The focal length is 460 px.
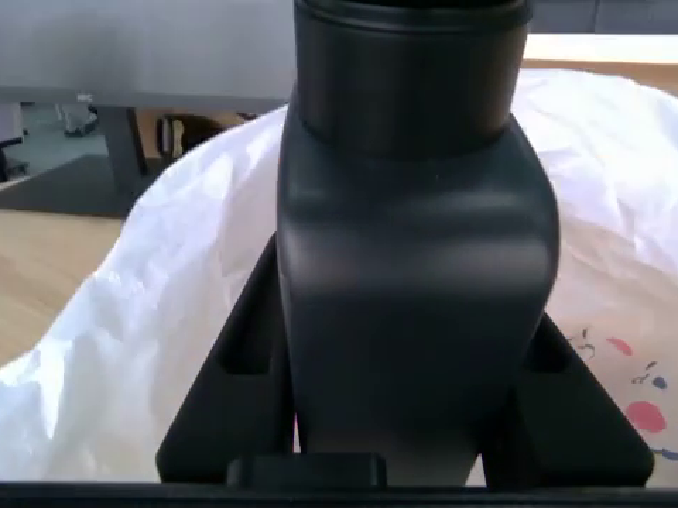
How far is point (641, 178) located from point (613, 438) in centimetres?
17.1

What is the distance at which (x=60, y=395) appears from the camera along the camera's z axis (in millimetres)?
93

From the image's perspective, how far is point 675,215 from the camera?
0.663ft

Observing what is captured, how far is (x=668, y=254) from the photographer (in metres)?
0.206

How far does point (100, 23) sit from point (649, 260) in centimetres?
53.7

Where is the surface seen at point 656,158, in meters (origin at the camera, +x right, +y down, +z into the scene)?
(0.138, -0.042, 0.199)

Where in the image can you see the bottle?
(410,282)

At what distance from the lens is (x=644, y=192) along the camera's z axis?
20.3 cm

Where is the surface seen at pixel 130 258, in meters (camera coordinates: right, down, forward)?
(-0.049, 0.001, 0.110)

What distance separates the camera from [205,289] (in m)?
0.122

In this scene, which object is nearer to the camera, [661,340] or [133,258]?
[133,258]

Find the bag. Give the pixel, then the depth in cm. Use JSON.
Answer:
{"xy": [106, 354], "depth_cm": 10.1}

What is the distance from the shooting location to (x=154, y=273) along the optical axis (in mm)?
111

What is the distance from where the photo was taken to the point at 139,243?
112 millimetres

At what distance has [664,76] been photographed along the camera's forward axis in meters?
0.314

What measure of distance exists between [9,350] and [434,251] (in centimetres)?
33.2

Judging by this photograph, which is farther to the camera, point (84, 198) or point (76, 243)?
point (84, 198)

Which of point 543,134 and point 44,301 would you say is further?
point 44,301

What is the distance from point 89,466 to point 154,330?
0.103 feet
